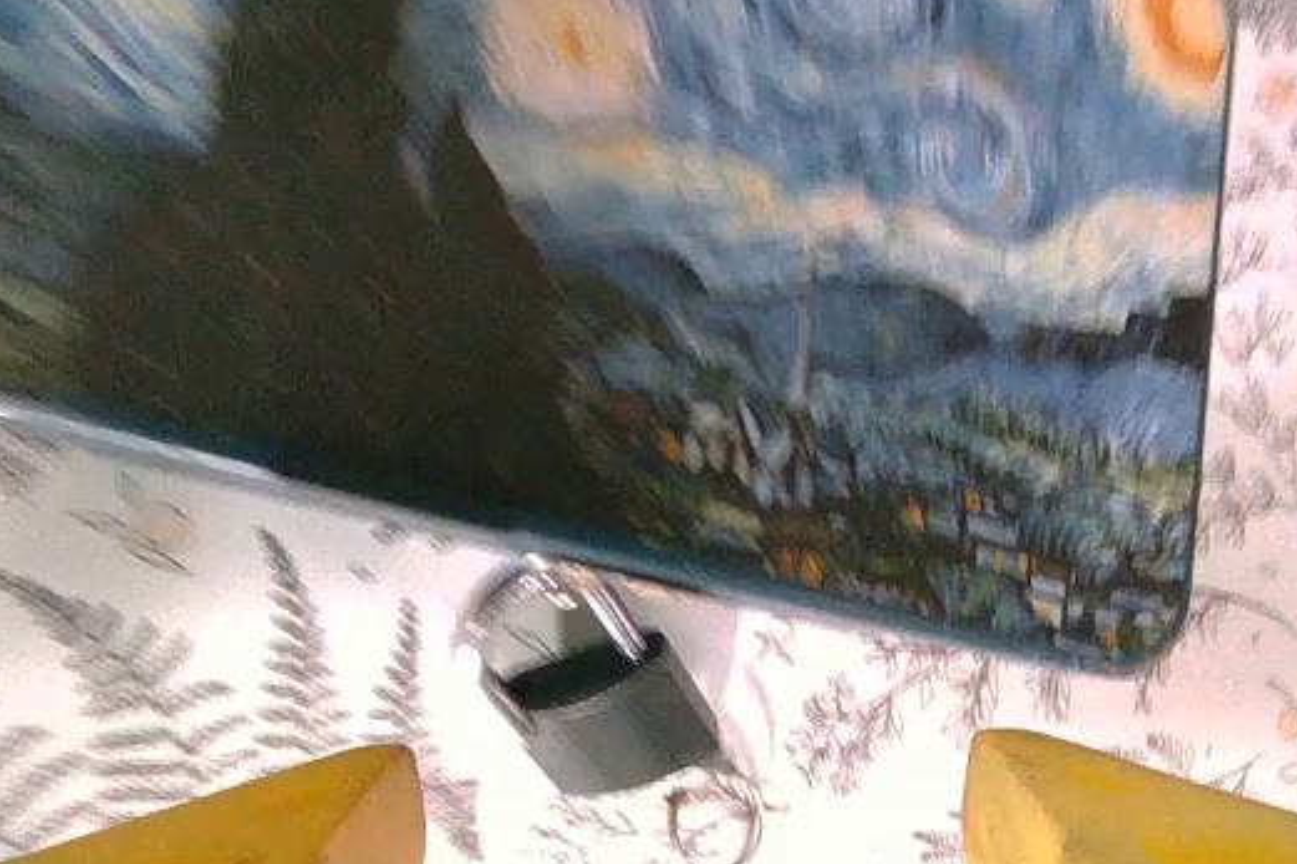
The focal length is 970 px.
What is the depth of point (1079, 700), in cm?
23.5
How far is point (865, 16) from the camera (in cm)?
13.9
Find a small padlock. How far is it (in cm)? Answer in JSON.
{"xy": [608, 715], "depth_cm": 16.4}
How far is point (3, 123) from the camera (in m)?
0.095
